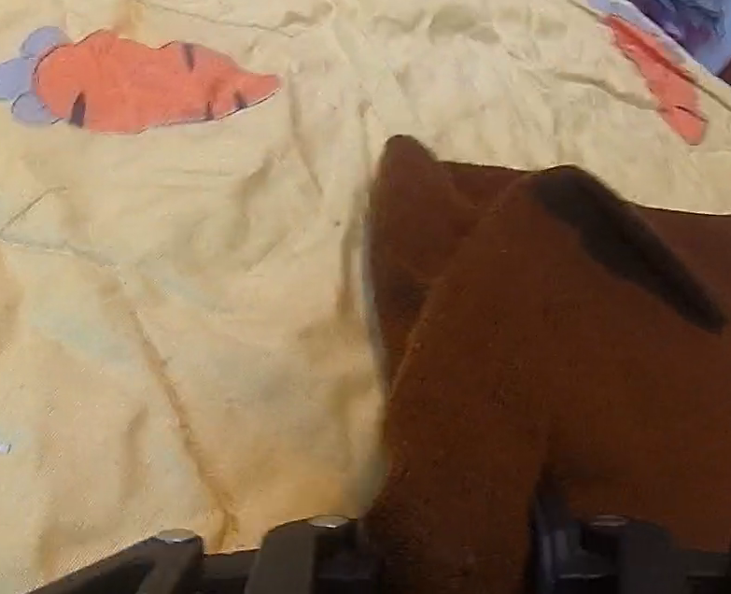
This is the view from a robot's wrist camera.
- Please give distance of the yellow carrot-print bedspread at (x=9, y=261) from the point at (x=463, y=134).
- ~179 millimeters
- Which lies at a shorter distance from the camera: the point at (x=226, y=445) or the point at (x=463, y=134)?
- The point at (x=226, y=445) sits closer.
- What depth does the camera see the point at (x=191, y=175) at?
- 195 millimeters from the camera.
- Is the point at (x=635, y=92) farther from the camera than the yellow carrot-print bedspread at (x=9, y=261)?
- Yes
